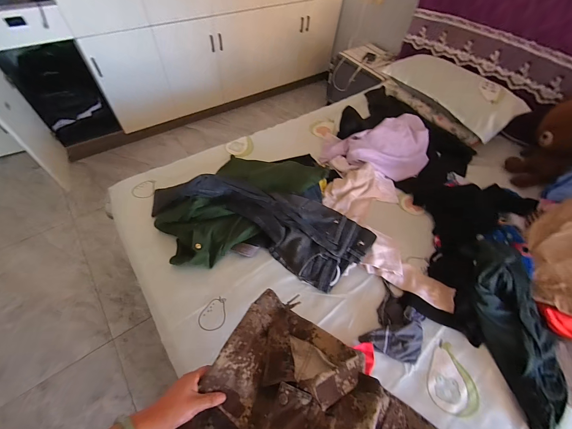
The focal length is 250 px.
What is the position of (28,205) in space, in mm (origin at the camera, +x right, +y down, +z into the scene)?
(-1623, -57, 1605)

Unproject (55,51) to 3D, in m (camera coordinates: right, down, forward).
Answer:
(-1.456, -1.026, 1.603)

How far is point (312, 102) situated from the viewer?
2.57m

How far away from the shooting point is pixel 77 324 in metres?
1.22

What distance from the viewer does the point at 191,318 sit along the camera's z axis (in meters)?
0.78

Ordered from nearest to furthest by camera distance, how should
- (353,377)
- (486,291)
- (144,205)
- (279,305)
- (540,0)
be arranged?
(353,377) → (279,305) → (486,291) → (144,205) → (540,0)

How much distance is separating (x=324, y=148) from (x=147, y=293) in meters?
1.01

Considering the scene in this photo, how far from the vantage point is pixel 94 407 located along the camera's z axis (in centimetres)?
108.5

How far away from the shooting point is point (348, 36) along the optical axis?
7.231 feet

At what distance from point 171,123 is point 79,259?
1226mm

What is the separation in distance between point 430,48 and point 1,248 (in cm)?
276.2

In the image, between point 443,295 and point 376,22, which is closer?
point 443,295

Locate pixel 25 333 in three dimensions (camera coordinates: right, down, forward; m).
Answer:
(-1.207, 0.554, 1.181)

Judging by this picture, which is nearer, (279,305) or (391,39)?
(279,305)

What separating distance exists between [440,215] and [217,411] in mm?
1062

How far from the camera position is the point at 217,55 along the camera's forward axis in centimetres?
192.8

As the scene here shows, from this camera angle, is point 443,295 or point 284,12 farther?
point 284,12

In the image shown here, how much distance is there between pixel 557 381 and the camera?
28.78 inches

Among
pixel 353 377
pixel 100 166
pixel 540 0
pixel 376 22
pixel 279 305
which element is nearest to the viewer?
pixel 353 377

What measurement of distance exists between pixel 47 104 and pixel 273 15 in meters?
1.70

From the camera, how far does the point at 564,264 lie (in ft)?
2.62

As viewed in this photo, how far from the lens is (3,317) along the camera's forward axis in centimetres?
120.5

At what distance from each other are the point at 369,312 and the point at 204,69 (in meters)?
2.03
